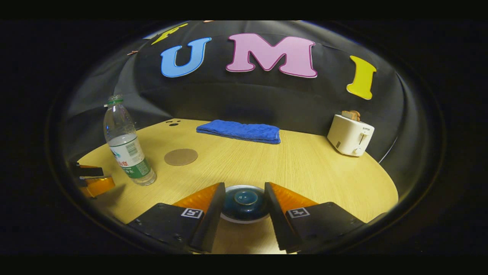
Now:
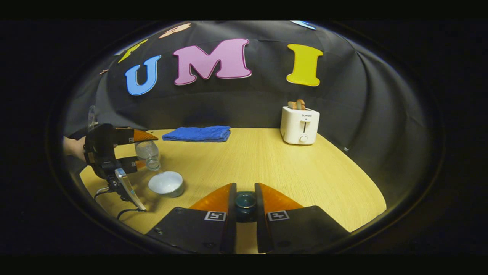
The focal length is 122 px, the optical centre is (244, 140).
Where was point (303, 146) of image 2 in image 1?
[352, 157]
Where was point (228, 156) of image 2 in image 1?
[293, 163]
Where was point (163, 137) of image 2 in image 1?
[198, 129]
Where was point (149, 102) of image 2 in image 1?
[184, 87]
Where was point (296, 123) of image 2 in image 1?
[356, 135]
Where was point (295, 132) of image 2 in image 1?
[352, 143]
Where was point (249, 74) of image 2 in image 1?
[315, 75]
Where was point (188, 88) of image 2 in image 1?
[240, 77]
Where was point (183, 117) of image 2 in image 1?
[226, 109]
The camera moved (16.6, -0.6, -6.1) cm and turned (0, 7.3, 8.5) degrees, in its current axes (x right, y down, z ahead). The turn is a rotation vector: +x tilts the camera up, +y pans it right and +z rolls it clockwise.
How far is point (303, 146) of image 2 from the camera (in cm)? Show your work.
Same point in image 1: (352, 157)
Lens distortion: too large to triangulate
Depth ~ 46.0 cm
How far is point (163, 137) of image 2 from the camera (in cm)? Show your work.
Same point in image 1: (198, 129)
Lens distortion: too large to triangulate
Depth ~ 58.3 cm
